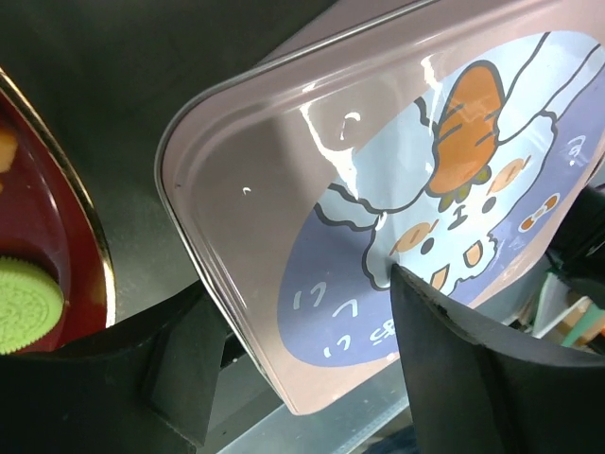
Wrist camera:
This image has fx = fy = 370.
The depth of the spot at pixel 2,292 is 12.0 cm.
The additional distance from the camera to the spot at pixel 524,216, beyond the spot at pixel 151,148, is 4.3 cm.
The spot at pixel 112,98 appears at a camera distance of 11.3 cm.
The spot at pixel 529,144 and the spot at pixel 112,98 are 14.5 cm apart.
The distance from the spot at pixel 151,148 to the spot at pixel 524,216 is 16.5 cm.
Between the spot at pixel 529,144 and the spot at pixel 187,22, the one that lies farther from the camera is the spot at pixel 529,144.
The z-distance from the camera to the spot at pixel 448,191 is 12.9 cm.
